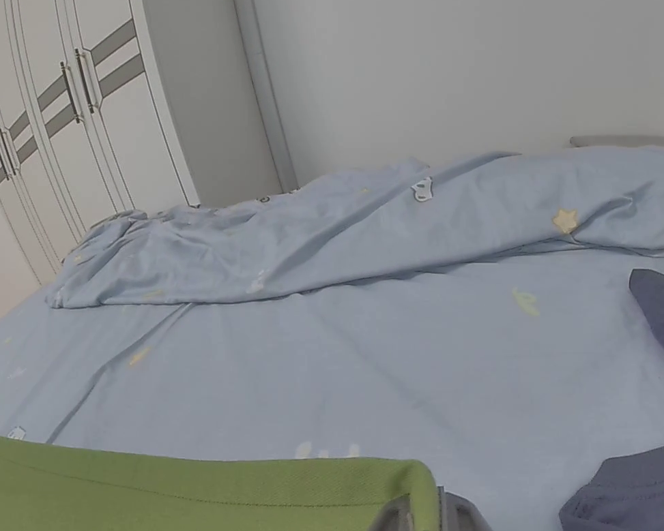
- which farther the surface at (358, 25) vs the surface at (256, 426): The surface at (358, 25).
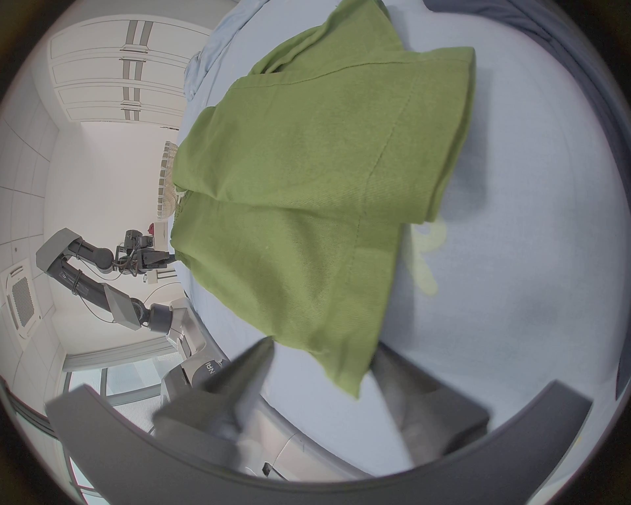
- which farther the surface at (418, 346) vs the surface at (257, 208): The surface at (257, 208).
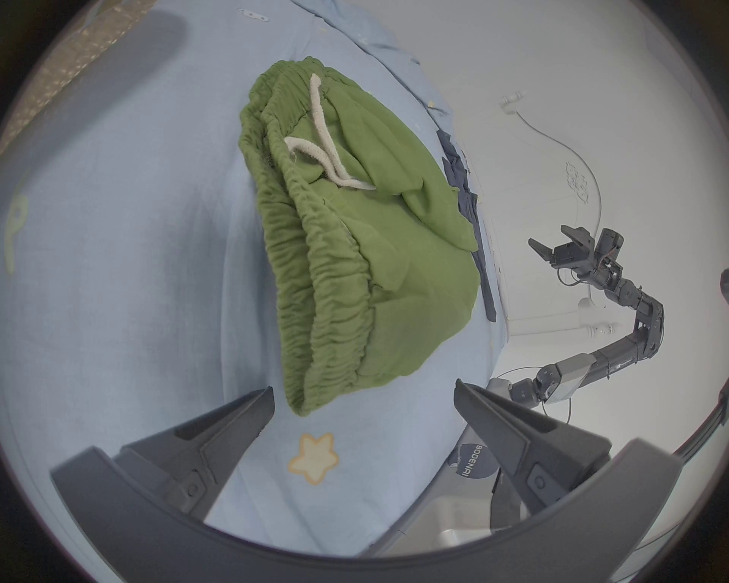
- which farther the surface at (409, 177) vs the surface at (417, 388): The surface at (417, 388).
